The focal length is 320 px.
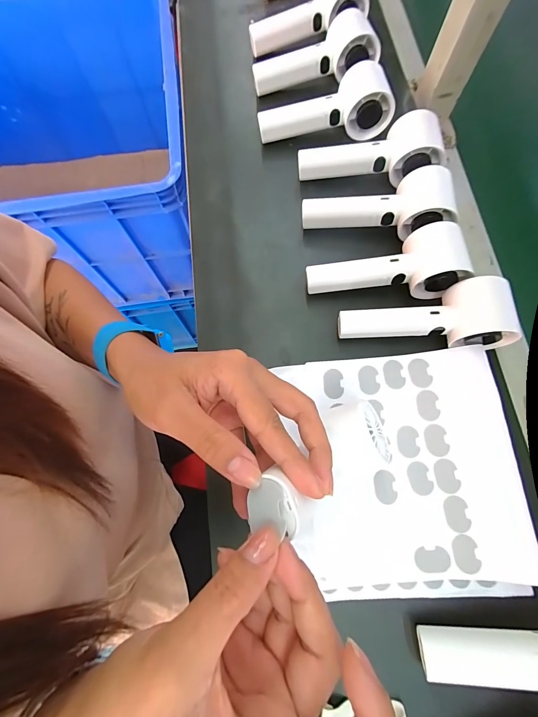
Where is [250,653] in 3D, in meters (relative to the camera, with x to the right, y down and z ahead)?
(-0.008, 0.133, 0.143)

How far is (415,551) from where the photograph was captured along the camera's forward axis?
27.6 cm

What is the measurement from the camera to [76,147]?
0.88 meters

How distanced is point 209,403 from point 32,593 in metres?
0.14

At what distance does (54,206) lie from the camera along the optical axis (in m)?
0.46

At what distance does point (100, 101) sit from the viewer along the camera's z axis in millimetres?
788

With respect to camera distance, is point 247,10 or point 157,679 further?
point 247,10

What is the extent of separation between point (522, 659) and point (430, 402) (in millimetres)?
194

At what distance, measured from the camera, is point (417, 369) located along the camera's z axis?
1.033ft

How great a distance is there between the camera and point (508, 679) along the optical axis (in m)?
0.23

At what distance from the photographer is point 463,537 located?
272 mm

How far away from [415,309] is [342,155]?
0.654 ft

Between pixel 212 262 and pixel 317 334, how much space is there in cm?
14.5

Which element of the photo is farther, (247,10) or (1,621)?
(247,10)

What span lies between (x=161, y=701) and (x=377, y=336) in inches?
11.44

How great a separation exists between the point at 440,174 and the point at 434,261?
10.2cm

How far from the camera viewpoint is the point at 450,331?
295 millimetres

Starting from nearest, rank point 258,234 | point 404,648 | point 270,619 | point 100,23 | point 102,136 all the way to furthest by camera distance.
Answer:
point 270,619
point 404,648
point 258,234
point 100,23
point 102,136

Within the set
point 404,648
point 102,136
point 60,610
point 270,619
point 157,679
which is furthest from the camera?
point 102,136

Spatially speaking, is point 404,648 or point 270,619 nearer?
point 270,619

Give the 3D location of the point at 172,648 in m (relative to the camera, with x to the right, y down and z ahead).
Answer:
(-0.034, 0.104, 0.113)

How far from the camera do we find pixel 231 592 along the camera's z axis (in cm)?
12.2

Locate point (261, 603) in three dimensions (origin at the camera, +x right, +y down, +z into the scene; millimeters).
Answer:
(-4, 120, 155)
